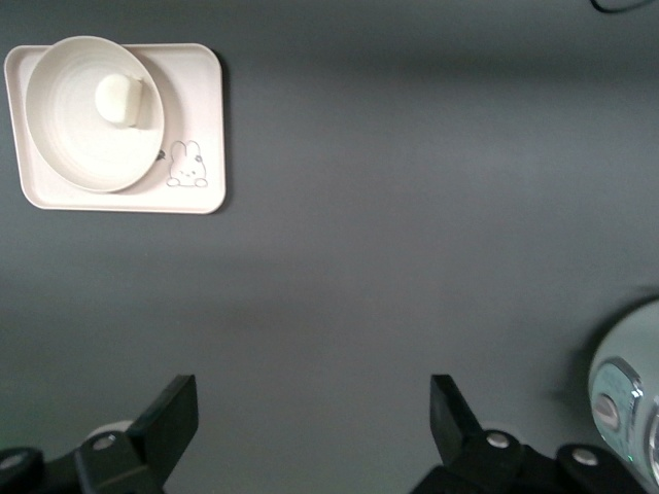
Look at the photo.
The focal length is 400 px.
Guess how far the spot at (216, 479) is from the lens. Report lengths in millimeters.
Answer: 651
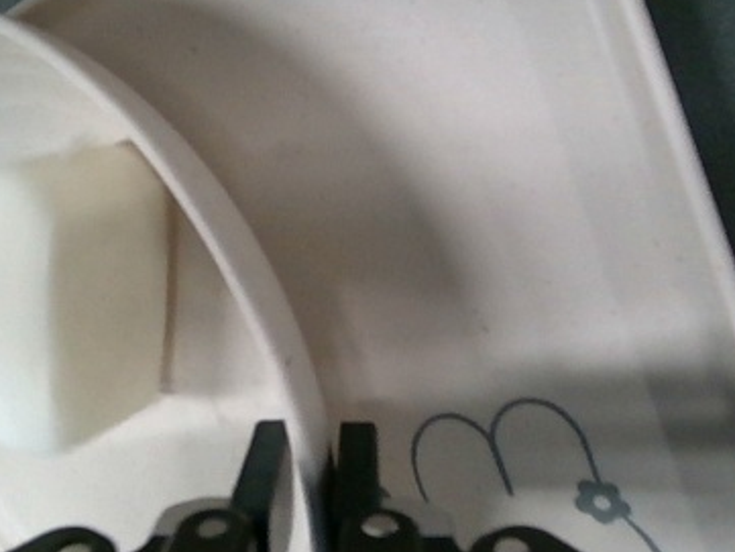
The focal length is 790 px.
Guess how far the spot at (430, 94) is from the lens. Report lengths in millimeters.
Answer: 156
